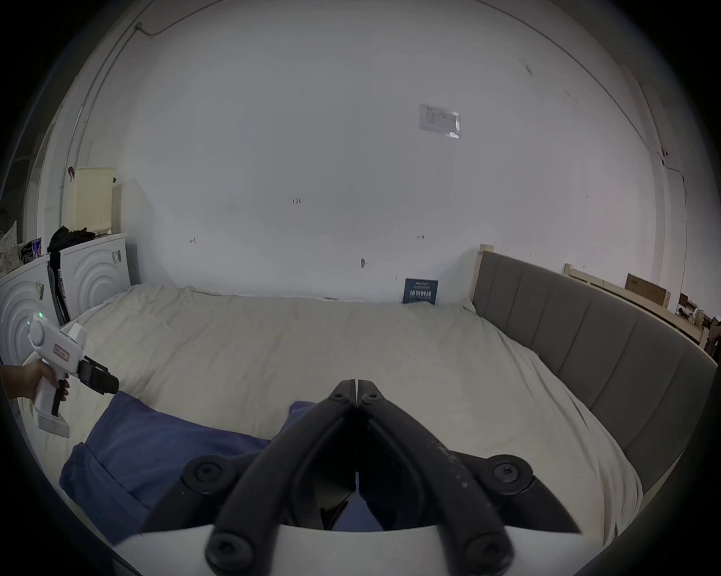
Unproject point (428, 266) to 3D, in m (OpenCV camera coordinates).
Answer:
(0.345, -0.110, 1.057)

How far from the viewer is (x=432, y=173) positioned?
36.35 inches

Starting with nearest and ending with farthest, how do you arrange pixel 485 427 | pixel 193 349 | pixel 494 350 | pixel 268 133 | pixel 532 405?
pixel 485 427 < pixel 532 405 < pixel 193 349 < pixel 494 350 < pixel 268 133

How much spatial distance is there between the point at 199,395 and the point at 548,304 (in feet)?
3.164

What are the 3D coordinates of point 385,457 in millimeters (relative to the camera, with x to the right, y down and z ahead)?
(9, 62, 62)

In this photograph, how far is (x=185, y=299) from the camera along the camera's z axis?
0.806 metres

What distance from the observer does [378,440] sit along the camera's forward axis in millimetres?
67

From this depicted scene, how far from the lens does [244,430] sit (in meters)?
0.303

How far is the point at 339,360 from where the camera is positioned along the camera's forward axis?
55.3cm

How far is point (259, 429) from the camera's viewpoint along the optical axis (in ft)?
1.029

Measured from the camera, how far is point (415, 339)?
2.249 feet

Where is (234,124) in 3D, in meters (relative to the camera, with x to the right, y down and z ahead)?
(-0.675, -0.876, 0.798)

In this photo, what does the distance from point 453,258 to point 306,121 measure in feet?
3.341

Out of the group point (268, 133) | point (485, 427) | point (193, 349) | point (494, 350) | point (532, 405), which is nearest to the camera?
point (485, 427)

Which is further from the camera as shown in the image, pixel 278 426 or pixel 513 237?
pixel 513 237

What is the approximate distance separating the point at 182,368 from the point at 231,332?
227 millimetres

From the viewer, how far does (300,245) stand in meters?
1.009

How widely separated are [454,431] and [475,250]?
0.955 metres

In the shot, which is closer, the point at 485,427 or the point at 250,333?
the point at 485,427

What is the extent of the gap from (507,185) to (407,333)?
100.3 centimetres

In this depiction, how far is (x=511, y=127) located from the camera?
81.9 cm

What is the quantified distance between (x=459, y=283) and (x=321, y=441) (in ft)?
3.821

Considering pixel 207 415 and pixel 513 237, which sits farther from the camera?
pixel 513 237
